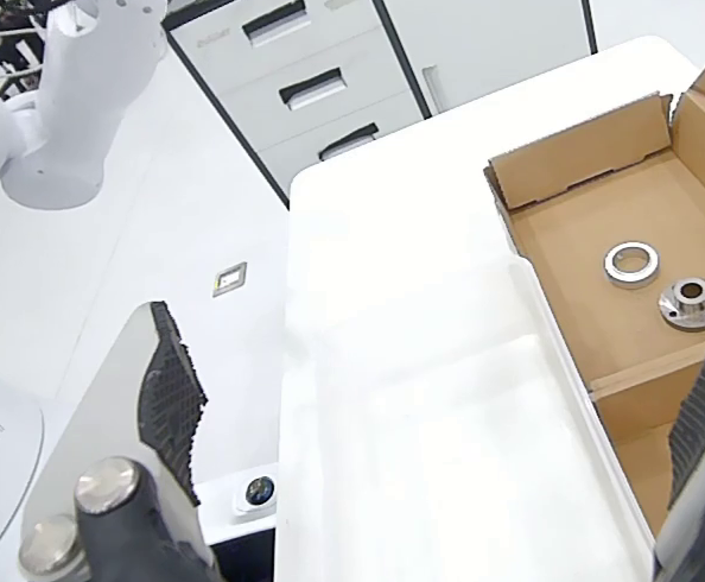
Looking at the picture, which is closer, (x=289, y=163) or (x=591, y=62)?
(x=591, y=62)

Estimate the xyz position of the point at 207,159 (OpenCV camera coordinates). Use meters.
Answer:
(-0.670, -0.603, 2.787)

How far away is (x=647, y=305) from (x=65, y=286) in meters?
2.485

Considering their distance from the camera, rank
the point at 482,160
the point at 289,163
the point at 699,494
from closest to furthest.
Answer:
the point at 699,494 < the point at 482,160 < the point at 289,163

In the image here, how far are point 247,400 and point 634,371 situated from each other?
1390 mm

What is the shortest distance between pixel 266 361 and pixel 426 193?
1.092m

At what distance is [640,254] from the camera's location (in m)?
0.517

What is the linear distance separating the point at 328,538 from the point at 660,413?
28.4cm

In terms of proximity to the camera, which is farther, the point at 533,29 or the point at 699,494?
the point at 533,29

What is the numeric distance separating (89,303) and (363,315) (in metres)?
2.110

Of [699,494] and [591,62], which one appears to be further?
[591,62]

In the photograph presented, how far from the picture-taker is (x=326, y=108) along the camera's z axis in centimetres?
114.3

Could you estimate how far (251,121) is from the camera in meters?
1.178

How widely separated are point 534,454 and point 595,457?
52 millimetres

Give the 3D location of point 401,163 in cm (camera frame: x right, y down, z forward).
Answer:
(6.2, -18.3, 82.1)

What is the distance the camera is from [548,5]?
98.3 centimetres

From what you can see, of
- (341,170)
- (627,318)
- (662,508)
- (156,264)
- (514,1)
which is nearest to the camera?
(662,508)

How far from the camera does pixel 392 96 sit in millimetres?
1111

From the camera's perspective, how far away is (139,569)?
72mm

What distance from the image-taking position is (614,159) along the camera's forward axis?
598mm

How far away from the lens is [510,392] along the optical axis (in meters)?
0.491

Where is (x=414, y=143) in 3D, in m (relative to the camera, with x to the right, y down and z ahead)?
(0.082, -0.217, 0.836)

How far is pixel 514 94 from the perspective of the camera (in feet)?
2.641
